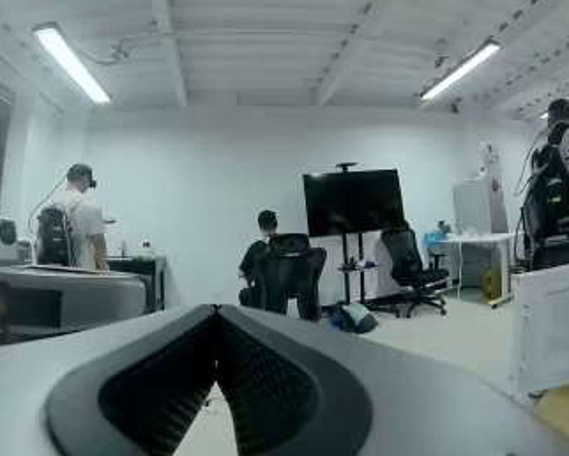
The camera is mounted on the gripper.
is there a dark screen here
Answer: Yes
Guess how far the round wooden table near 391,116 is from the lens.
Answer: Can't see any round wooden table
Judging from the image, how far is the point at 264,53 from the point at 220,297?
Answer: 2.83 m
